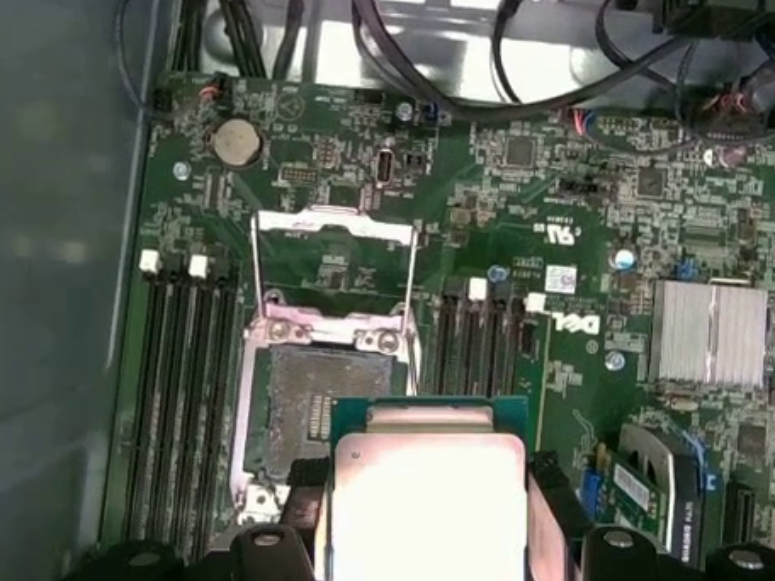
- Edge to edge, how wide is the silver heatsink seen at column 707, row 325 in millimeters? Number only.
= 46
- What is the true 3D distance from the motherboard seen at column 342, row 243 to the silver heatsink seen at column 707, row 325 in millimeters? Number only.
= 157
